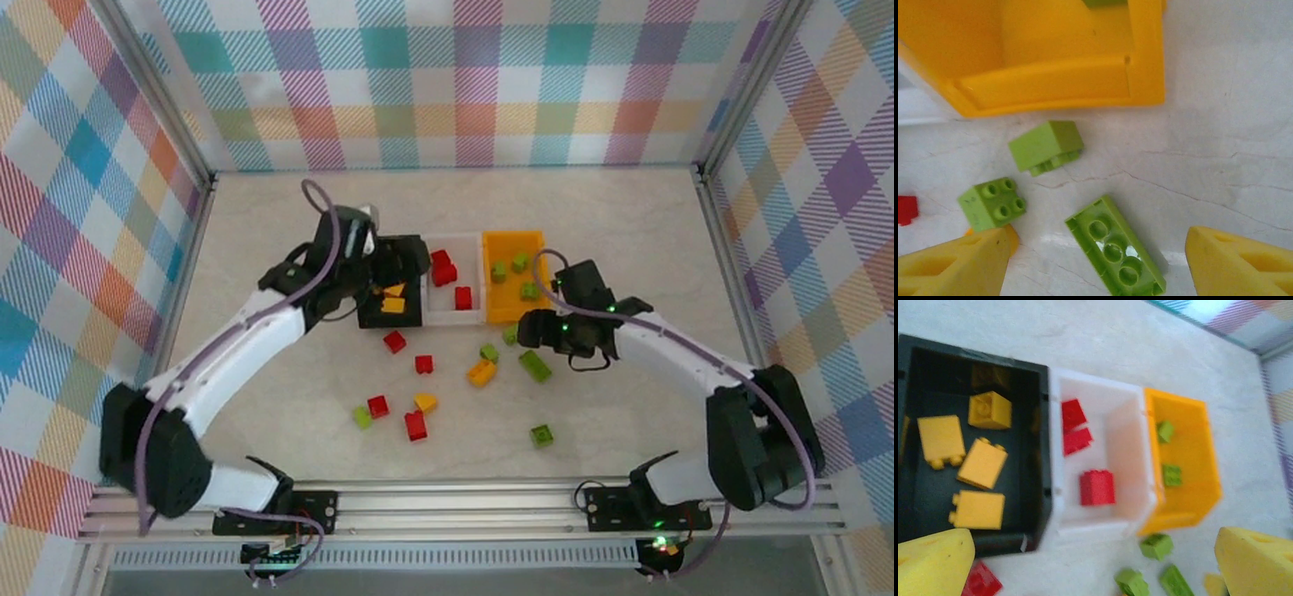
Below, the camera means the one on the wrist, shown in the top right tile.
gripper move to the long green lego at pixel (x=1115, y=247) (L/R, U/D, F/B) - 1 cm to the right, 5 cm down, 4 cm forward
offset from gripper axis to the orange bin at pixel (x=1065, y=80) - 1 cm to the left, 5 cm up
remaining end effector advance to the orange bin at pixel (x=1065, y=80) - 5 cm
